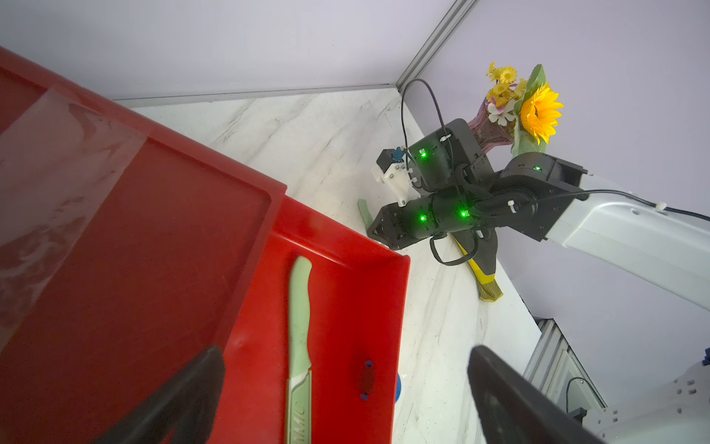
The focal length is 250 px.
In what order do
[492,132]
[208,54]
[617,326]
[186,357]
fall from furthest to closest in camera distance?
[617,326] > [492,132] > [208,54] > [186,357]

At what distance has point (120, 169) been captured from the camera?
0.127m

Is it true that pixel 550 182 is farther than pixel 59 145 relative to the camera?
Yes

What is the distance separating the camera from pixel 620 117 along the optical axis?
1.486ft

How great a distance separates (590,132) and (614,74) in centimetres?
9.3

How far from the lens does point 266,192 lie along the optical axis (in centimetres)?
16.1

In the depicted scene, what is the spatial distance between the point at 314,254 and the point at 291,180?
22.1 centimetres

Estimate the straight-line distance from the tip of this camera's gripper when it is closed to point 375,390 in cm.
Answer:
12.1

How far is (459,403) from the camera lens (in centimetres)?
43.1

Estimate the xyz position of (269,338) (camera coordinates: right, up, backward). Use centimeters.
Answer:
(-6.5, -9.1, -20.3)

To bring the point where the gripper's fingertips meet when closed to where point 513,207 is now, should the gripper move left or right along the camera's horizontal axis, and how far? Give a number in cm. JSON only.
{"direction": "right", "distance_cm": 17.0}

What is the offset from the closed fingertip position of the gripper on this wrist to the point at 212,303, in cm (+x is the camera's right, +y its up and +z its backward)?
(-7.0, 1.0, -3.2)

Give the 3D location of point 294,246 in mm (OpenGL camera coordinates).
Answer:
(-52, -25, -235)

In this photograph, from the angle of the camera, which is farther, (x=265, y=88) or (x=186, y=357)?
(x=265, y=88)

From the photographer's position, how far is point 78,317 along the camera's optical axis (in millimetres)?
103

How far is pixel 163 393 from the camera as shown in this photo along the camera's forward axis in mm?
70

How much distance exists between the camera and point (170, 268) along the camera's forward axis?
0.124 metres

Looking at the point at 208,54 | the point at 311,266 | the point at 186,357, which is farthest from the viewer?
the point at 208,54

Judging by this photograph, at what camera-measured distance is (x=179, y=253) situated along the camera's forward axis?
5.04 inches

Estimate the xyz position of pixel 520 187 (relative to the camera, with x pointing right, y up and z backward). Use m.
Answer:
(0.176, 0.030, -0.256)

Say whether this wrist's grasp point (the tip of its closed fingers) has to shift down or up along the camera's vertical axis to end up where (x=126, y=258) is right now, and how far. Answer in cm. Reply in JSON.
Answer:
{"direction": "up", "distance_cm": 3.3}

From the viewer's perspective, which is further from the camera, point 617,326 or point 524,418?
point 617,326

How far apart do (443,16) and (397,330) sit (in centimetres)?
68.6

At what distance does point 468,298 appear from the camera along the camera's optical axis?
535 mm

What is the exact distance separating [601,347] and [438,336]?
448 millimetres

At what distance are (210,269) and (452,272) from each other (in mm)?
511

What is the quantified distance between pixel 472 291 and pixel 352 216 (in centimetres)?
31.7
